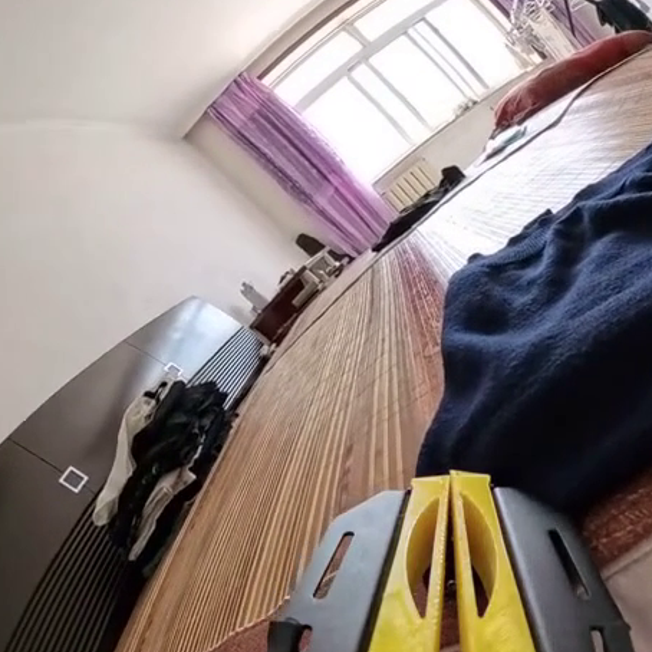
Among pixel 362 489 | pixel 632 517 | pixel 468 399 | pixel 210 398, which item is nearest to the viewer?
pixel 632 517

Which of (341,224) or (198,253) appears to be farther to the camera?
(341,224)

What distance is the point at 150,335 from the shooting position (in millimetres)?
2312

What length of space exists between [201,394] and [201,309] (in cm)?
163.7

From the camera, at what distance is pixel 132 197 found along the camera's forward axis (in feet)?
10.847

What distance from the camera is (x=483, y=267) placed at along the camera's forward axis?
392 millimetres

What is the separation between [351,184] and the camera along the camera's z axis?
189.57 inches

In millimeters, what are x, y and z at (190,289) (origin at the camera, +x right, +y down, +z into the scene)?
(-995, -308, 3076)

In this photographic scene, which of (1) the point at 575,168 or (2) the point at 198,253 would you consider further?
(2) the point at 198,253

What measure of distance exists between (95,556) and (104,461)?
406mm

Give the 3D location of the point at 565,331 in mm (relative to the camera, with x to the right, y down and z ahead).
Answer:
(121, -4, 189)

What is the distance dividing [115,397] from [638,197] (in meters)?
2.002

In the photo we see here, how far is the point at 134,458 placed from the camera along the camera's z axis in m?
1.096

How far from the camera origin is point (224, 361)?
259.3 centimetres

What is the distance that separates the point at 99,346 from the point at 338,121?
12.914 feet

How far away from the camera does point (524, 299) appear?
0.972ft

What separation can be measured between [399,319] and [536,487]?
50.9cm

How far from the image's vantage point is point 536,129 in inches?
50.85

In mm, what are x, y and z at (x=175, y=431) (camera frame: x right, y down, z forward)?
(-431, 264, 1117)

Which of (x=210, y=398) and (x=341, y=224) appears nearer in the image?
(x=210, y=398)

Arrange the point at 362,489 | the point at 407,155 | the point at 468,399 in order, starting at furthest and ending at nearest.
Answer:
the point at 407,155, the point at 362,489, the point at 468,399

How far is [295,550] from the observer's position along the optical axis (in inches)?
12.78

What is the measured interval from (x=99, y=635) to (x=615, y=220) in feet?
5.153
